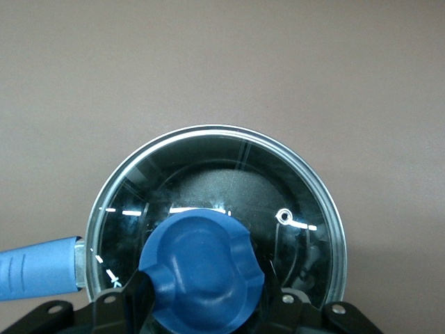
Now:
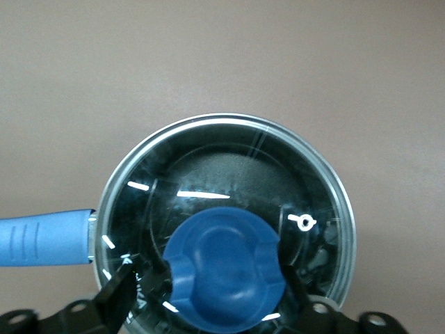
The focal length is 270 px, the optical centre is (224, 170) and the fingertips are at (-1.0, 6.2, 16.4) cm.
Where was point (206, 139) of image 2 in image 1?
[191, 156]
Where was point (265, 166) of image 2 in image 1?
[252, 178]
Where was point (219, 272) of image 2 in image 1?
[197, 276]
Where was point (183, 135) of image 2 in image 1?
[164, 152]
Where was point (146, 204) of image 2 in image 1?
[138, 227]
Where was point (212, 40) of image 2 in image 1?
[184, 67]
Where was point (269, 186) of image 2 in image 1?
[256, 197]
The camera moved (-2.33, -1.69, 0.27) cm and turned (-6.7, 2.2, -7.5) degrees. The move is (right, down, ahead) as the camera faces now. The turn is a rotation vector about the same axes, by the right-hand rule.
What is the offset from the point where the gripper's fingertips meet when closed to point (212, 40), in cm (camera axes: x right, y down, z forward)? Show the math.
Same point in image 1: (184, 67)
Lens distortion: small
With the camera's turn undone = (184, 67) rotated by (6.7, -2.2, 7.5) degrees = (188, 23)
Parallax in x = 188 − 212 = -24 px
Pixels from centre = 188 − 224 = -36 px
Depth = (focal length × move right − pixels from centre × move ahead) ÷ parallax = (270 × (-2.33) − (-36) × 0.27) ÷ (-24) = (-629.1 − (-9.72)) ÷ (-24) = -619.38 ÷ (-24) = 25.8 cm
Right of the camera = (x − centre x) × depth ÷ focal length = (212 − 224) × 25.8 ÷ 270 = -1.1 cm
Down from the camera = (y − centre y) × depth ÷ focal length = (40 − 170) × 25.8 ÷ 270 = -12.4 cm
From the fingertips = (right, down, depth) − fingertips = (-1.1, -12.4, 25.8) − (-1.0, 6.2, 16.4) = (-0.1, -18.6, 9.4) cm
Is that point where the fingertips would close? no
